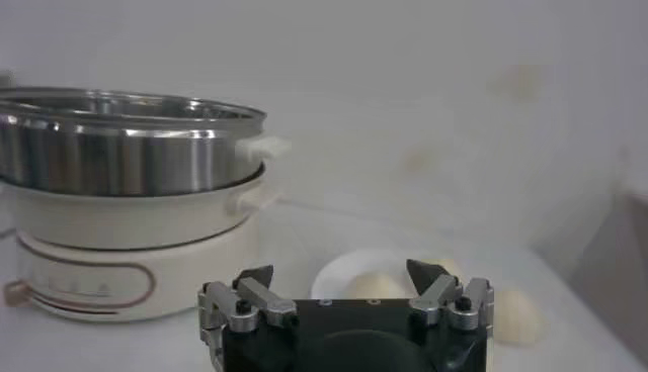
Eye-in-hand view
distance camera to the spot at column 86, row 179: 27 centimeters.
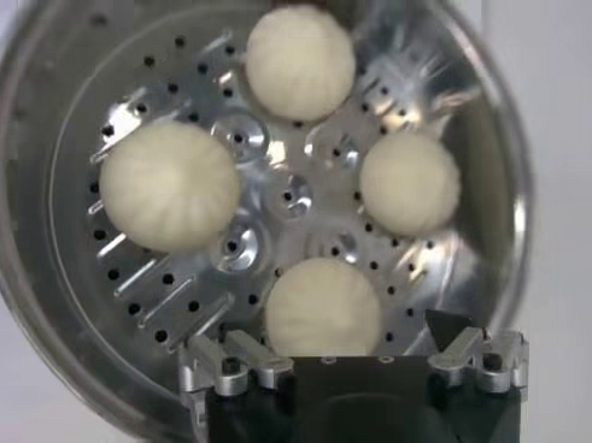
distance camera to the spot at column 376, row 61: 31 centimeters.
